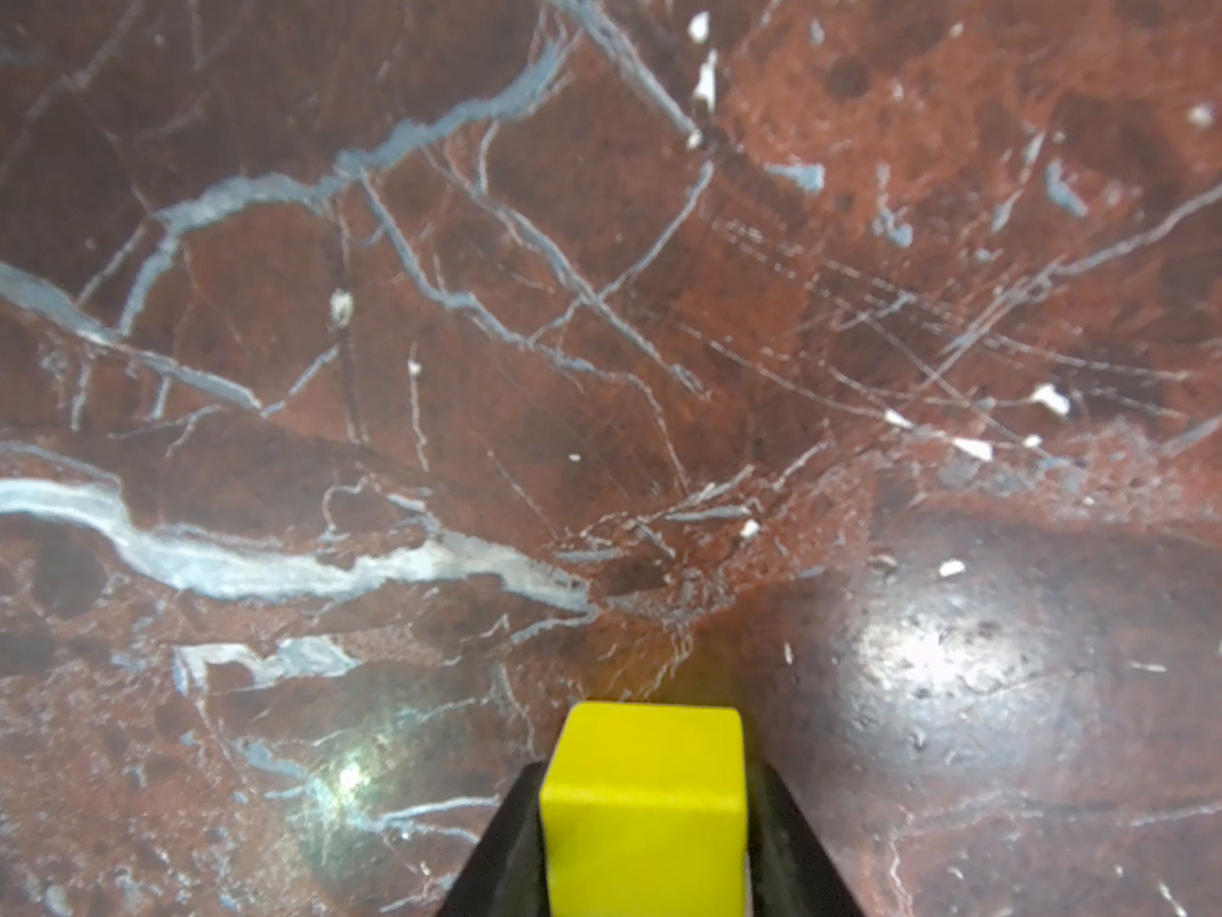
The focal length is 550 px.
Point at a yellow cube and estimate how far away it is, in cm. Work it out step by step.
Location: (645, 779)
Edges: (544, 834), (745, 839)
Size in the image = √((745 - 544)² + (839 - 834)²) = 201 px
Physical size ≈ 2.9 cm
Depth = focal length · physical size / size in the image = 550 · 2.9 / 201 = 7.9 cm
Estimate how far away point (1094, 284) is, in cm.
7.1
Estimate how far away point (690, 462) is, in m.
0.083
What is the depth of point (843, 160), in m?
0.070
